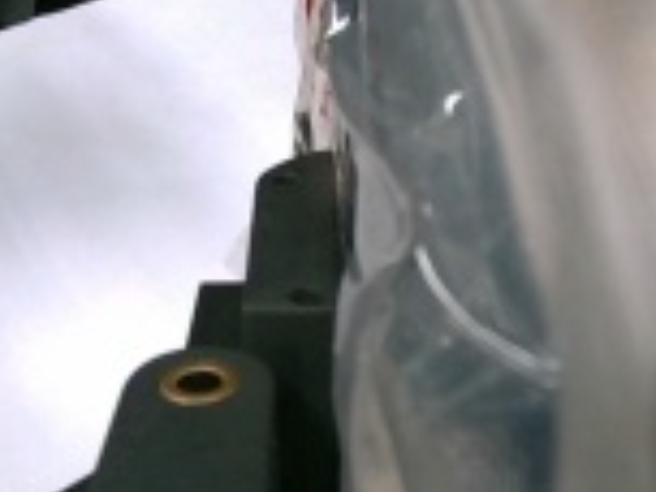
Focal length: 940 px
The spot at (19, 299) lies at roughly 451mm from the camera.
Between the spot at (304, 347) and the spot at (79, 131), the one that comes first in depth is the spot at (304, 347).
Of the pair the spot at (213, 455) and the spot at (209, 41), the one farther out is the spot at (209, 41).
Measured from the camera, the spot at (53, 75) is 568mm away.
